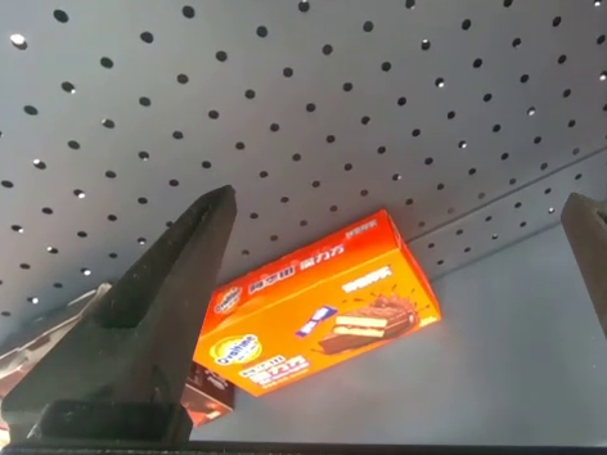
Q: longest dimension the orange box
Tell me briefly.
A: I'd put the orange box at 17.4 cm.
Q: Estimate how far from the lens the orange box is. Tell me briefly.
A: About 28.8 cm from the camera.
